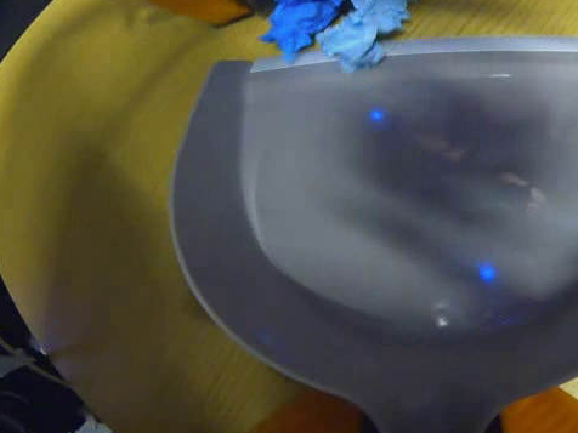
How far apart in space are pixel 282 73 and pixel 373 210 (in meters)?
0.093

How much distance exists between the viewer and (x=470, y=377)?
11.1 centimetres

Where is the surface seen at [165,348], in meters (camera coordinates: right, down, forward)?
(-0.073, 0.080, 0.197)

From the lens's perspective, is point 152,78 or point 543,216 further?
point 152,78

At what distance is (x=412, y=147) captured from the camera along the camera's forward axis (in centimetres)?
15.6

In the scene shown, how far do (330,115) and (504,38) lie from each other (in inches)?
3.57

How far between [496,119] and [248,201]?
0.394 ft

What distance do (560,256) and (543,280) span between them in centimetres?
1.3

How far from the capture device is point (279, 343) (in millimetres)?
139

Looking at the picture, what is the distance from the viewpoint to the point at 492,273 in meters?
0.135

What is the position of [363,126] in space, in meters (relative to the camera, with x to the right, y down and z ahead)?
(0.032, -0.045, 0.167)

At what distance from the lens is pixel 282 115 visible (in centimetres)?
18.5

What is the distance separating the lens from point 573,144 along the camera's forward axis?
4.90 inches

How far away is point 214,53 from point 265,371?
20.4 centimetres

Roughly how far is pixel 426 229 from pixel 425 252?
0.011 metres

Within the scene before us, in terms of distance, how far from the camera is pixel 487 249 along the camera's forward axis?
0.451ft

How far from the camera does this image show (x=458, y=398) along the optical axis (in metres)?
0.103

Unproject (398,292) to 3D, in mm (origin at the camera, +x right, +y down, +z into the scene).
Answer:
(43, 36, 150)

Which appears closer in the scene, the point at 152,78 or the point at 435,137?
the point at 435,137

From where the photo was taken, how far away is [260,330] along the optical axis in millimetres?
143

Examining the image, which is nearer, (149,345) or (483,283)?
(483,283)
